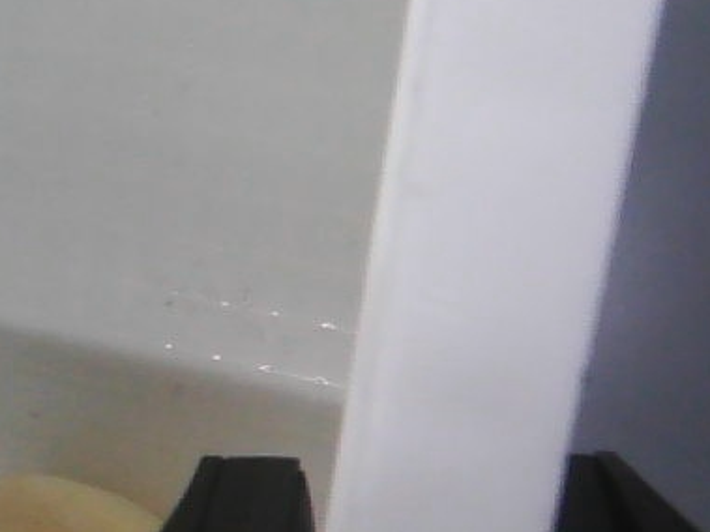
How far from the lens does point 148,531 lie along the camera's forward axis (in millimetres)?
268

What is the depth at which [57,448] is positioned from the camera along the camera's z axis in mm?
306

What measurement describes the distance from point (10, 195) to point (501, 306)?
0.270 m

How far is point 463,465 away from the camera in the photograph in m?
0.070

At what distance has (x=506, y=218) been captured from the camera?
0.230 feet

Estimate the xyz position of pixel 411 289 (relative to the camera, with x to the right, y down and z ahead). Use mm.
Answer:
(4, 2, 71)

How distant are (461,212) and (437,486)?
2.1cm

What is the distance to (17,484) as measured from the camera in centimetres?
27.2

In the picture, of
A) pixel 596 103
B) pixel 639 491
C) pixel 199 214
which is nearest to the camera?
pixel 596 103

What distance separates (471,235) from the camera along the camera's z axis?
0.070 metres

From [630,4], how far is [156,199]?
246 millimetres

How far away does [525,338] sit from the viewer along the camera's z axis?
7.1 cm

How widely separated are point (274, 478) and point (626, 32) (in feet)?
0.194

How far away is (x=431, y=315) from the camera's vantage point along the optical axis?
71 mm

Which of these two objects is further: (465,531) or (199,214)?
(199,214)

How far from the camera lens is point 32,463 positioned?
30.8 cm

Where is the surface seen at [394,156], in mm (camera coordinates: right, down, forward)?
(3, -8, 71)

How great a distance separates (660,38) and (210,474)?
0.415 metres

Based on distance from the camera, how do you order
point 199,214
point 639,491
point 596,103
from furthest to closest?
point 199,214 > point 639,491 > point 596,103

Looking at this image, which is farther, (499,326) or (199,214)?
(199,214)

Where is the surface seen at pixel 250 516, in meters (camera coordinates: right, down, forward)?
(-0.011, 0.025, 0.093)

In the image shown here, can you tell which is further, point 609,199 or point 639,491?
point 639,491
